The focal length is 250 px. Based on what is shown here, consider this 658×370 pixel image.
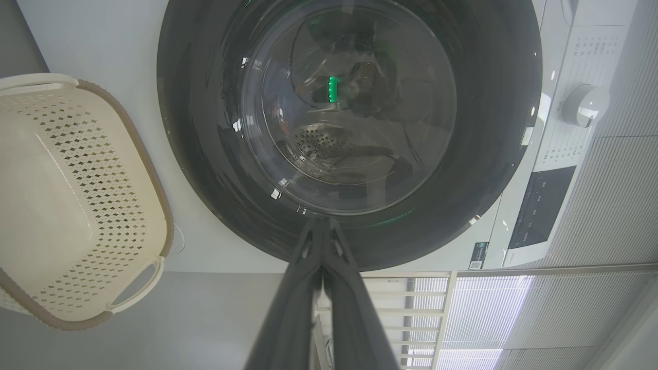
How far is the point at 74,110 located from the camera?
0.34m

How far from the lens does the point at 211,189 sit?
371 mm

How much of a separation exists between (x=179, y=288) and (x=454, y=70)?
30.16 inches

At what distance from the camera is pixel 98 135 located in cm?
37.0

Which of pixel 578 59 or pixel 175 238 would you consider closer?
pixel 578 59

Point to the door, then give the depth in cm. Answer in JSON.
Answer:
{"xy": [488, 129], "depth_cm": 31.7}

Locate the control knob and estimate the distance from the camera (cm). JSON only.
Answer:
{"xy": [583, 105], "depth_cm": 32.6}

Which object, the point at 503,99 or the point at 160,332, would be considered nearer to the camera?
the point at 503,99

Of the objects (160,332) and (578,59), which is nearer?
(578,59)

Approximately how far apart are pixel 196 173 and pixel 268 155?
0.349 feet

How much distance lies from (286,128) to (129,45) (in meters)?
0.24

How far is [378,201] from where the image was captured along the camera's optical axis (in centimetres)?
39.7

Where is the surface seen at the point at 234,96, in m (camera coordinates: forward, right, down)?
(0.331, -0.131, -0.139)

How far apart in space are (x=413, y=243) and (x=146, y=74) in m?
0.46

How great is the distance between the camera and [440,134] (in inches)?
13.59

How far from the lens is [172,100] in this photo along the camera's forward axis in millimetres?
315

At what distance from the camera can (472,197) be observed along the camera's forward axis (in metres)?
0.35

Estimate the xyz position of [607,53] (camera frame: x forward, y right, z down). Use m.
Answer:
(0.307, 0.362, -0.194)

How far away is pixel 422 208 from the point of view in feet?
1.25
